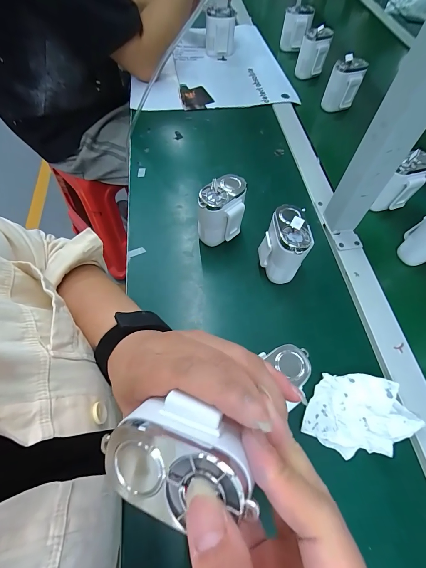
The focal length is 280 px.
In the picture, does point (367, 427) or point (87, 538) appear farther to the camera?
point (367, 427)

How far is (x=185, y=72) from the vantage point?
0.70m

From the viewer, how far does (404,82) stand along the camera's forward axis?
10.47 inches

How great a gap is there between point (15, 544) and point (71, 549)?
3.0 cm

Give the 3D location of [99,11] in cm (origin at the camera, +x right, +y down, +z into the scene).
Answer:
(-20.8, -49.8, 51.6)

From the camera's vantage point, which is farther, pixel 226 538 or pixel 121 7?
pixel 121 7

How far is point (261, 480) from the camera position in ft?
0.38

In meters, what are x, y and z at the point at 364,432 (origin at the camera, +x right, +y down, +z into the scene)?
(0.151, 0.148, 0.281)

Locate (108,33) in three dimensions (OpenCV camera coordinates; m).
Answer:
(-0.203, -0.489, 0.549)

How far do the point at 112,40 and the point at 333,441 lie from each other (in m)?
0.77

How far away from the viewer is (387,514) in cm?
26.8

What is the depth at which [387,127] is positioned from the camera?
0.30m

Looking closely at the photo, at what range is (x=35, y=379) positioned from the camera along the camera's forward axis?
0.583 ft

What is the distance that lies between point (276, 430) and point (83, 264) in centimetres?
26.7

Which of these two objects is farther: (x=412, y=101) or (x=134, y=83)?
(x=134, y=83)

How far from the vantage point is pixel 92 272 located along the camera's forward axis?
1.012ft

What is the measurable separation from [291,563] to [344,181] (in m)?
0.39

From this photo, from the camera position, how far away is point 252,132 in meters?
0.56

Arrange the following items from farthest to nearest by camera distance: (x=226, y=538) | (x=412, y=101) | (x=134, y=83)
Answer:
(x=134, y=83), (x=412, y=101), (x=226, y=538)

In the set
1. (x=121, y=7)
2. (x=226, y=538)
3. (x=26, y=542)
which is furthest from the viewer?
(x=121, y=7)

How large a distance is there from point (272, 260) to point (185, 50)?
65.4 centimetres

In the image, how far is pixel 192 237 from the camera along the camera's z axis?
0.42m

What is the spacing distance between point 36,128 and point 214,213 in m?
0.67
